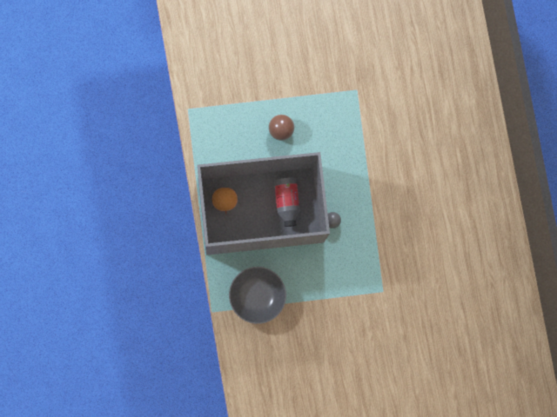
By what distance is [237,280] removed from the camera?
13.911ft

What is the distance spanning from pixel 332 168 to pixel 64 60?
3.464 ft

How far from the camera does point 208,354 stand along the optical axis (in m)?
4.878

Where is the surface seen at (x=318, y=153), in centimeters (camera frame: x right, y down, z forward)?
(9.6, -13.4, 409.9)

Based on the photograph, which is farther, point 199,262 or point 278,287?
point 199,262

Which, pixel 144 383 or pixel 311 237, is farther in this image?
pixel 144 383

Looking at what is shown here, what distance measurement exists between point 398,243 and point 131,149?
39.62 inches

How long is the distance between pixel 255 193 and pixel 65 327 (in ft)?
2.895

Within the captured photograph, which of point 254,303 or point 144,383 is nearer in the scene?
point 254,303

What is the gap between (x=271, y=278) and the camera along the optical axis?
13.965ft

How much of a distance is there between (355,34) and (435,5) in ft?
0.728

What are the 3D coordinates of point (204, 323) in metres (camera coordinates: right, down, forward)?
(-0.215, 0.333, 4.888)

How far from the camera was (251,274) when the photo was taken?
4256 millimetres

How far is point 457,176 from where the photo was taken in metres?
4.328

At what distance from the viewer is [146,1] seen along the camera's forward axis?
4997 millimetres

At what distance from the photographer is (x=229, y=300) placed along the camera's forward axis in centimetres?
422.0

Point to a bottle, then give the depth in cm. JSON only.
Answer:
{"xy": [287, 200], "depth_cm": 424.4}

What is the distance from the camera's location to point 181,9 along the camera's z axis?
4.355m
